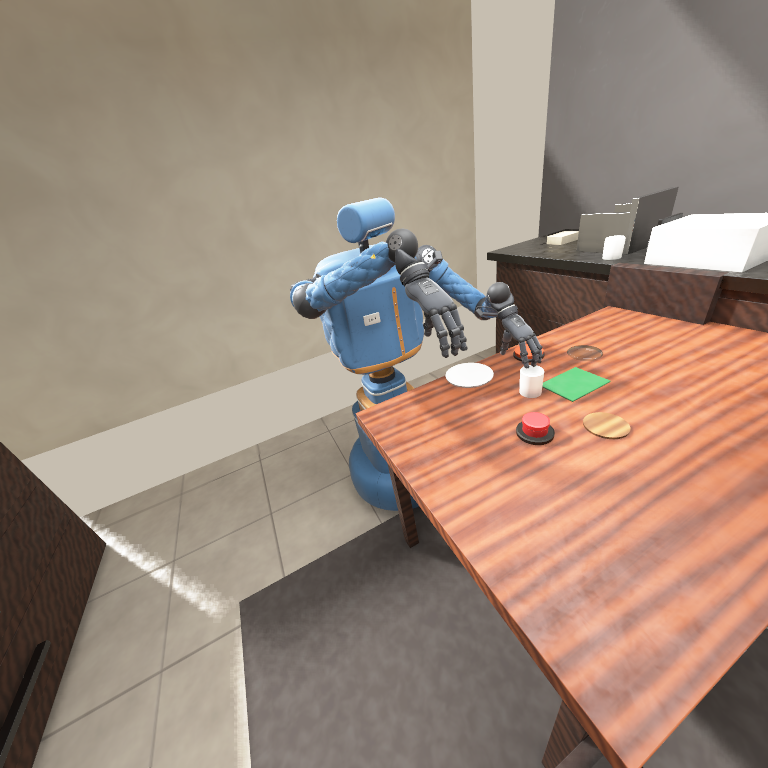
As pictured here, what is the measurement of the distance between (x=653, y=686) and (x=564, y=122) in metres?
2.977

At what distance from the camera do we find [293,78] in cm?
248.6

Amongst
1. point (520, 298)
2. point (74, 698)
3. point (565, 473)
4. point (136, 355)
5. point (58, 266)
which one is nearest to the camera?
point (565, 473)

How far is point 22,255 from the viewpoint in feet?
7.330

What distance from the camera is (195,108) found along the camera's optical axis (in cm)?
231.6

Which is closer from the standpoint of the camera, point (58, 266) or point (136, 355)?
point (58, 266)

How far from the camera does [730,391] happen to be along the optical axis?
93.0 cm

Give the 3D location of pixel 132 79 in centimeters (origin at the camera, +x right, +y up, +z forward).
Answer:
(-168.2, 203.7, 213.1)

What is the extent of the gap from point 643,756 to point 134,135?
355.3cm

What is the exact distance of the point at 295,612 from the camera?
131.1 cm

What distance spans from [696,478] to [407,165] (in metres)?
3.388

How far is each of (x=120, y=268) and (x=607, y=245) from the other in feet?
10.787

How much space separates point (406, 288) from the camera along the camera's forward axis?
2.231 feet

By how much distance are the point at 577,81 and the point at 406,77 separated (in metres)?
1.499

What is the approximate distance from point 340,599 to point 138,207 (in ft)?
9.762

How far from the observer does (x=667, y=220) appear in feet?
4.536

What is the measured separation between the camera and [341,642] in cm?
119.5

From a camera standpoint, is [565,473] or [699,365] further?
[699,365]

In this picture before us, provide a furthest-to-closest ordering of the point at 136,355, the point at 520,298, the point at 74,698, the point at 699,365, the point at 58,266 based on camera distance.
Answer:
the point at 136,355 > the point at 58,266 > the point at 520,298 > the point at 74,698 > the point at 699,365

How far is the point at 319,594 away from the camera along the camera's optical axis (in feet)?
4.446

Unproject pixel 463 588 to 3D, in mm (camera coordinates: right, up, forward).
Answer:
(319, -821, 1280)

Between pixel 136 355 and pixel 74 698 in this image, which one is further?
pixel 136 355

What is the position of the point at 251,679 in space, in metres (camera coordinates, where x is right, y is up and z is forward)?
(-0.476, -1.062, 1.146)
